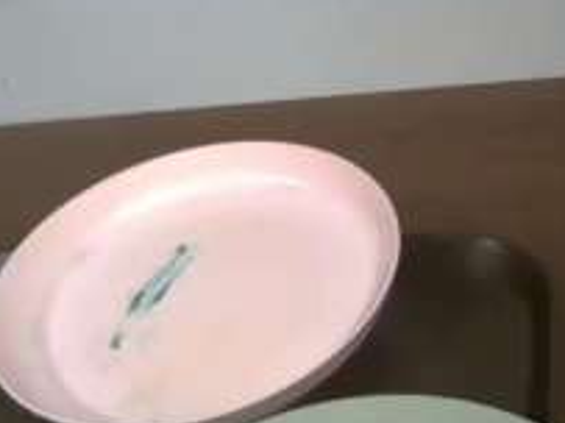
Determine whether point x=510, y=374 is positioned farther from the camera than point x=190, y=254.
no

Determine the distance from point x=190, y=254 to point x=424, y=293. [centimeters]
11

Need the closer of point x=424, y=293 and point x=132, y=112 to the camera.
point x=424, y=293

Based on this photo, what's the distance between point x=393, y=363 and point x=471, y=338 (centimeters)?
4

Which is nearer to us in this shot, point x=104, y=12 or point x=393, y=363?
point x=393, y=363

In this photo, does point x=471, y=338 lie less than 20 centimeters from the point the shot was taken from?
no

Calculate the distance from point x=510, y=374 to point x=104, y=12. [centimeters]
40

